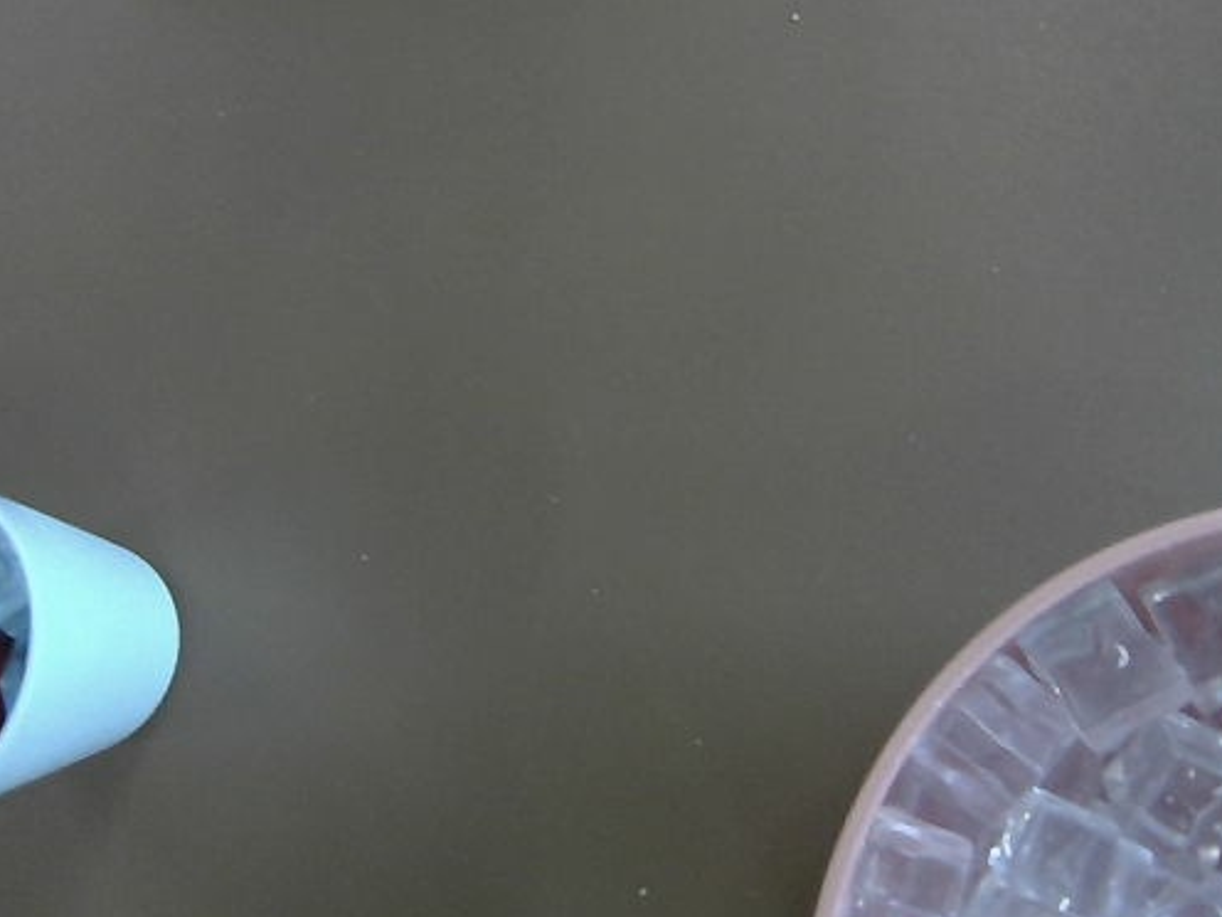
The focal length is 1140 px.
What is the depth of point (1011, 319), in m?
0.309
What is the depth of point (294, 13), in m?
0.353
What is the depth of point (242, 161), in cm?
34.4
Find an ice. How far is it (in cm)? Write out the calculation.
Position in the image: (1114, 676)
Endpoints: (1062, 696), (1148, 634)
Apparent size = √((1148 - 1062)² + (696 - 634)²) = 106 px
Physical size ≈ 2.1 cm
Distance from the camera = focal length × physical size / apparent size = 1140 × 2.1 / 106 = 22.6 cm
